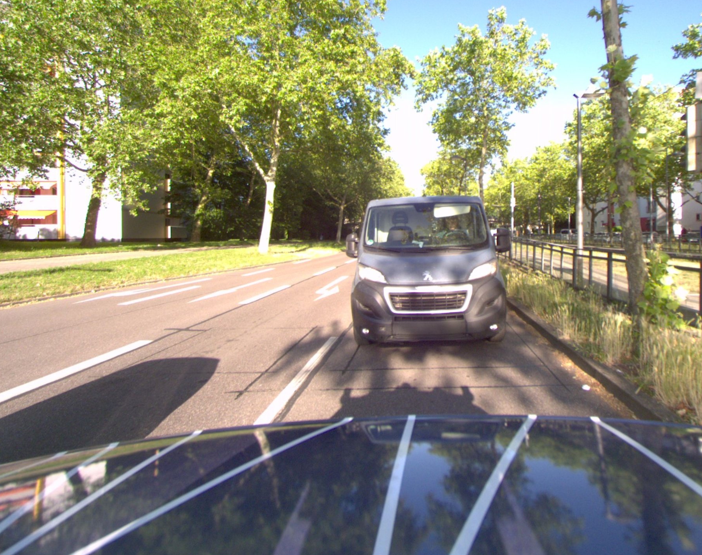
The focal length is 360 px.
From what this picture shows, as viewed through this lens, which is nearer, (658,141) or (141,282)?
(658,141)

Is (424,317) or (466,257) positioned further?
(466,257)

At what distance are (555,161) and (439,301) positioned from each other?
40353mm

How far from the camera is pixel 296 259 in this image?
2335 cm

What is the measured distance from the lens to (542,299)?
20.6 feet

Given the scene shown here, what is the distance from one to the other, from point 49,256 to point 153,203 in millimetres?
26693

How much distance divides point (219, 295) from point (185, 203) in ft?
109

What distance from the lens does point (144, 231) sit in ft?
138

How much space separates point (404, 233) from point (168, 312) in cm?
618

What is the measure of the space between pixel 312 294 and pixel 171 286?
19.2 feet

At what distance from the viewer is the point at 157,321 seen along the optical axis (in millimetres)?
8483

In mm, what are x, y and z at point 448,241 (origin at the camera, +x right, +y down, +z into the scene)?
(1627, -591, 5679)

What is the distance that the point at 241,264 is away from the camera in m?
19.4

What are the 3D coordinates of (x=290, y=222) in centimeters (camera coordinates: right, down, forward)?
(-742, -721, 4751)

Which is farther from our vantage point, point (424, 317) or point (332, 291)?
point (332, 291)

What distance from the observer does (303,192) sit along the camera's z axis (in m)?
54.2

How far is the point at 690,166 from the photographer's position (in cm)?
475

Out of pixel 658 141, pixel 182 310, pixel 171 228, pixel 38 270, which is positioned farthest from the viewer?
pixel 171 228

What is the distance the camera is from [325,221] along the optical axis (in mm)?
58498

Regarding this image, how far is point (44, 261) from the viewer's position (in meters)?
18.1

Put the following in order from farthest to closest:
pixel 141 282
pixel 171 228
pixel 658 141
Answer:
pixel 171 228 > pixel 141 282 > pixel 658 141

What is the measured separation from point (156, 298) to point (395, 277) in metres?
9.37

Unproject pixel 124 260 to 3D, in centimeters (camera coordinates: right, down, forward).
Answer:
(-1003, -90, 1819)
